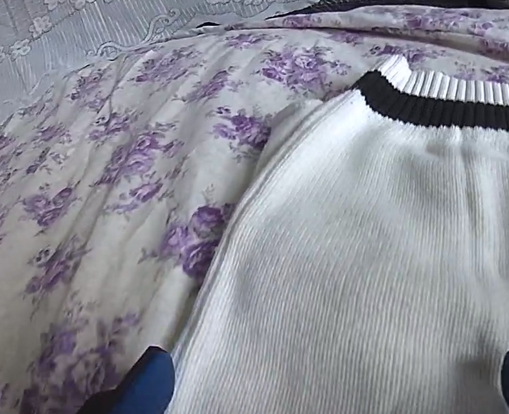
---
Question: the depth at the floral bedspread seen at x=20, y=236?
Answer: 239 millimetres.

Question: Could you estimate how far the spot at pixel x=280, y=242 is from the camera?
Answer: 158 millimetres.

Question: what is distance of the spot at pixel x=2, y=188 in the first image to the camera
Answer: 351 millimetres.

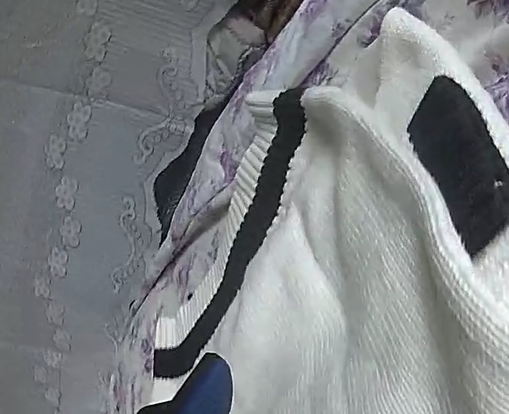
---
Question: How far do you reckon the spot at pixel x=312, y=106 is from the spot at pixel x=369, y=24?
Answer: 61 millimetres.

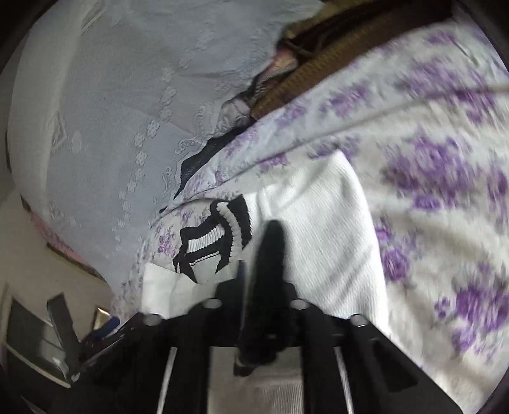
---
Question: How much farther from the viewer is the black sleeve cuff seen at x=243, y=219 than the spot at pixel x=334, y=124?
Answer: 40 millimetres.

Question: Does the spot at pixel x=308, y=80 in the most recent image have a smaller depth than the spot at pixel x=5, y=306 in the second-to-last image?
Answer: Yes.

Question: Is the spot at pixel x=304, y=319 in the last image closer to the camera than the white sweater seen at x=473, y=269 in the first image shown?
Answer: Yes.

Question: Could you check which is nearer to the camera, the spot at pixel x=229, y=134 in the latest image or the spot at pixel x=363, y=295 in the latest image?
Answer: The spot at pixel x=363, y=295 in the latest image.

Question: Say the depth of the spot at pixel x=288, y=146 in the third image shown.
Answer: 186 millimetres.

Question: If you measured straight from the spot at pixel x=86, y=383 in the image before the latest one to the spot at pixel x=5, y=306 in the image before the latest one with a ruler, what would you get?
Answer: 213 millimetres.

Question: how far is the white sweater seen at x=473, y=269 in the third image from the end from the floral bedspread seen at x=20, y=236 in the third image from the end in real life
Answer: 267 millimetres.

